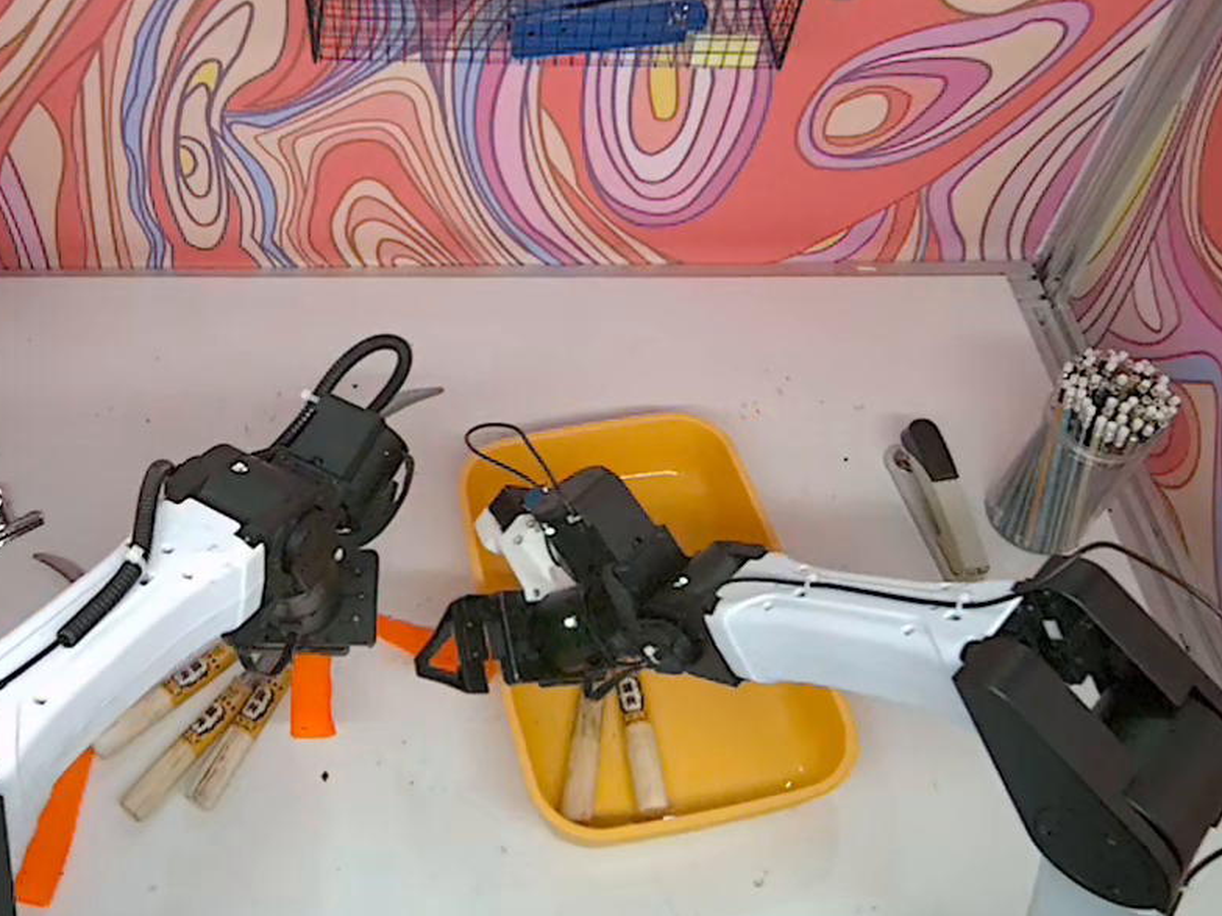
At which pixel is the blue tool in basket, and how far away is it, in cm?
(664, 8), 88.1 cm
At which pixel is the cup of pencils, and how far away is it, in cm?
(1107, 408), 88.1 cm
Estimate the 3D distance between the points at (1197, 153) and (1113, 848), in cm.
79.8
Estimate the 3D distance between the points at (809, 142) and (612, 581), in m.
0.622
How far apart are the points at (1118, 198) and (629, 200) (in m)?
0.496
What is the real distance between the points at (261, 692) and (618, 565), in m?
0.339
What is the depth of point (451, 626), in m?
0.814
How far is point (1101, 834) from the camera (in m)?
0.484
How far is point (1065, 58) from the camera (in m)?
1.078
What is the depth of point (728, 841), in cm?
84.2
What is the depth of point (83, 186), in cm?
117.6
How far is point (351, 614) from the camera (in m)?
0.758
